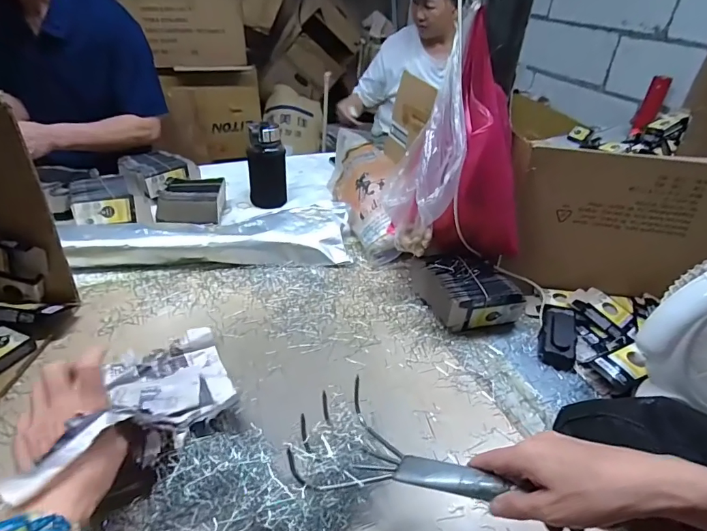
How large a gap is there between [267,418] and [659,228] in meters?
0.658

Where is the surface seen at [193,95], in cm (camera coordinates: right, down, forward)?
(-78.8, -84.1, 216.6)

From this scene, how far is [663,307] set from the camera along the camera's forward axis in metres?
0.512

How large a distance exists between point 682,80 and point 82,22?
1.837 meters

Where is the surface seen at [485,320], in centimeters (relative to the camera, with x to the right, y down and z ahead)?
(20.6, 8.6, 65.1)

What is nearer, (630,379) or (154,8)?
(630,379)

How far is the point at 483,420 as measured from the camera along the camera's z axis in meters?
0.521

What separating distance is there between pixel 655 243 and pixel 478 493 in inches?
22.03

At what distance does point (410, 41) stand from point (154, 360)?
1.432 meters

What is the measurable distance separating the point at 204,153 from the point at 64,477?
6.331 feet

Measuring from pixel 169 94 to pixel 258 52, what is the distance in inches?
33.33

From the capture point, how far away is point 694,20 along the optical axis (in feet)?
4.779

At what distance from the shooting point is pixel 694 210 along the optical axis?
0.637 meters

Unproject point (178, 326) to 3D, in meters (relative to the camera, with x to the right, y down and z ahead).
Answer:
(-0.259, 0.091, 0.635)

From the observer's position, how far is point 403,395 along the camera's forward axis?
554 mm

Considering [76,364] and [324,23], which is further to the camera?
[324,23]

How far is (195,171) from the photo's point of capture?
988mm

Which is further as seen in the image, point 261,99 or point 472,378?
point 261,99

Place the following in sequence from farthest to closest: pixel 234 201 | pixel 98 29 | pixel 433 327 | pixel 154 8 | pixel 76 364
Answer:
pixel 154 8
pixel 98 29
pixel 234 201
pixel 433 327
pixel 76 364

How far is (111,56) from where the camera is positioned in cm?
110.2

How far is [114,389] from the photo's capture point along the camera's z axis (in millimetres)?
471

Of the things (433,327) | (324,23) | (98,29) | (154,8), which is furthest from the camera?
(324,23)

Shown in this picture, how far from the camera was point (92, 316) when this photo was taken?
0.648m
